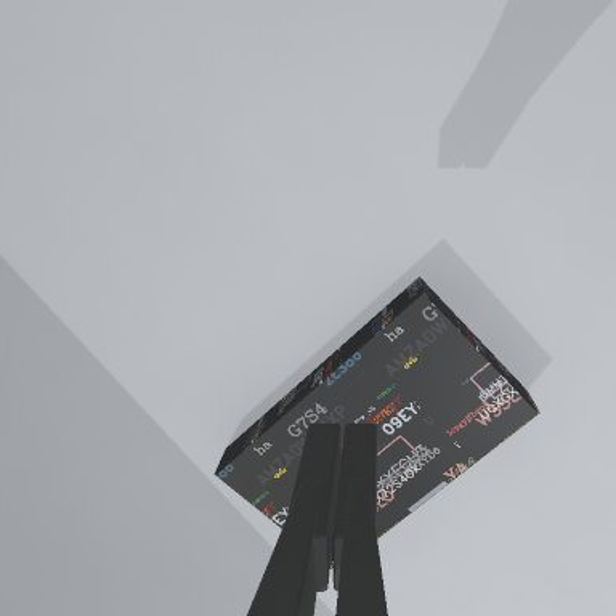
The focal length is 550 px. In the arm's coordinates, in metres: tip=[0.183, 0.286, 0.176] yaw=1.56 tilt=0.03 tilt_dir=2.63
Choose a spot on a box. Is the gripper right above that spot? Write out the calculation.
Box: at (398, 390)
Where the gripper would land: (354, 325)
Offset right in the picture ≈ 0.017 m
Offset up in the picture ≈ -0.020 m
Picture right, in the arm's axes = (cos(yaw), sin(yaw)) = (cos(1.56), sin(1.56)) = (0.011, 1.000)
Picture up, in the arm's axes = (-sin(yaw), cos(yaw)) = (-1.000, 0.011)
Move = offset right · picture right + offset up · picture up = 0.017 · (0.011, 1.000) + (-0.020) · (-1.000, 0.011) = (0.020, 0.017) m
Goal = tip + move = (0.183, 0.286) + (0.020, 0.017) = (0.203, 0.303) m
Length of the move = √(0.020² + 0.017²) = 0.026 m
Lined up (within 0.02 m)? 0.026 ≥ 0.02, so no
